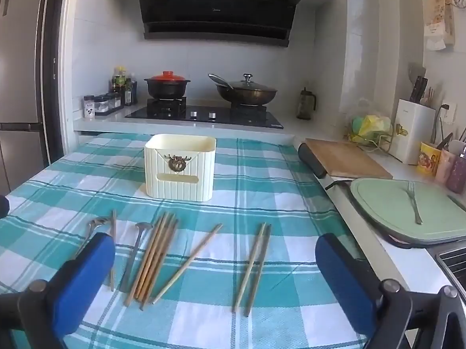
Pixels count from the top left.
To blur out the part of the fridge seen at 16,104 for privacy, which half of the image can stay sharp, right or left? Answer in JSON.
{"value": "right"}
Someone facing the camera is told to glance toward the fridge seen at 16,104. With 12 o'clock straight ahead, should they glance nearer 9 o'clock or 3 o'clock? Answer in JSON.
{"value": "3 o'clock"}
